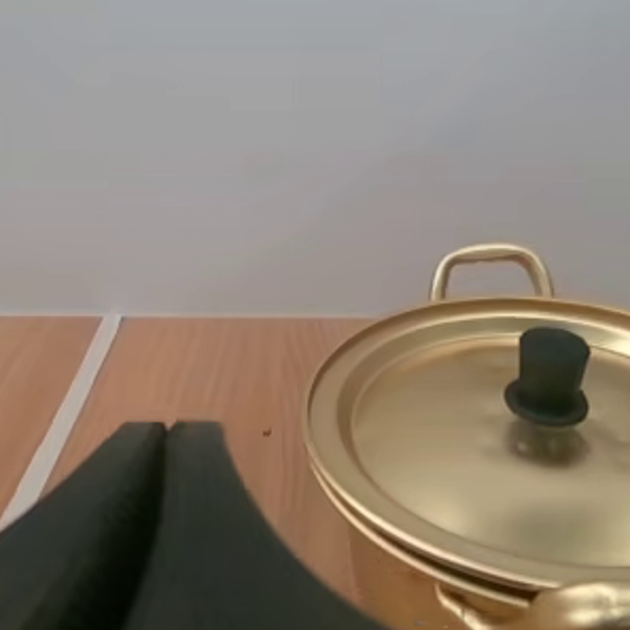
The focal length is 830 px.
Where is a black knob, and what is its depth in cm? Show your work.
Pixel: (544, 395)
Edge pixels: (547, 327), (547, 425)
Apparent span = 425 - 327 = 98 px
Physical span ≈ 3.2 cm
Depth = focal length * physical span / apparent span = 830 * 3.2 / 98 = 27.1 cm
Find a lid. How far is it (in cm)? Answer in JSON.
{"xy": [537, 442], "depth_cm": 26.6}
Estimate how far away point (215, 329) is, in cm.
50.1
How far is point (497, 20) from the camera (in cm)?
42.9
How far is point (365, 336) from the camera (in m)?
0.342
